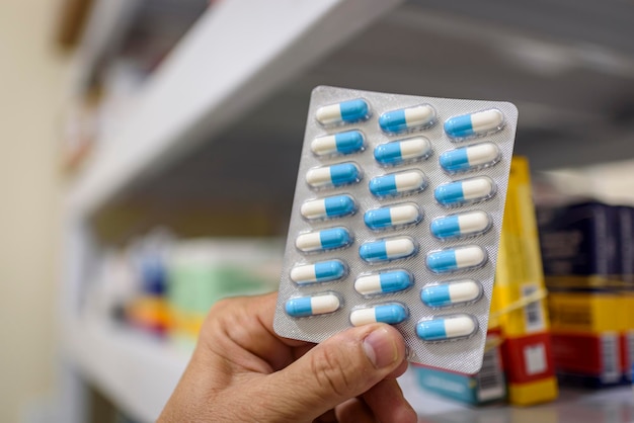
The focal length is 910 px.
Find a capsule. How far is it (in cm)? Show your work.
Position in the image: (461, 225)
Opposite edges: (429, 230), (490, 221)
Span in pixels = sqrt((490 - 429)**2 + (230 - 221)**2) = 62 px
Physical span ~ 2.3 cm
Distance = focal length * physical span / span in pixels = 910 * 2.3 / 62 = 33.8 cm
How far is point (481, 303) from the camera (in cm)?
34.1
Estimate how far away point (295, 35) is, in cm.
42.2
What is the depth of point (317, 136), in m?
0.376
